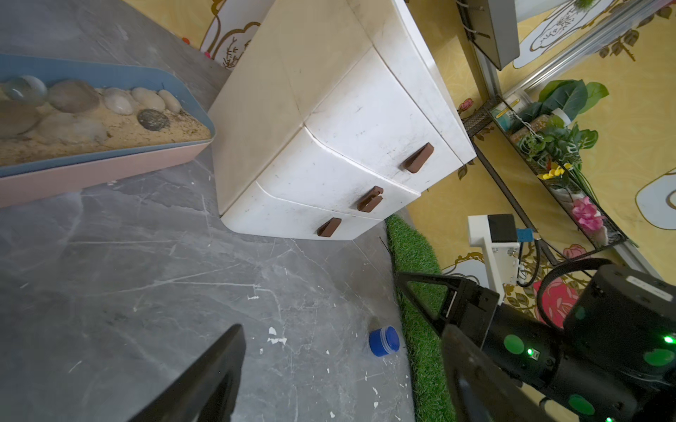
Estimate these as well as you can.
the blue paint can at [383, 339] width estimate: 45mm
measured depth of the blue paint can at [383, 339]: 341mm
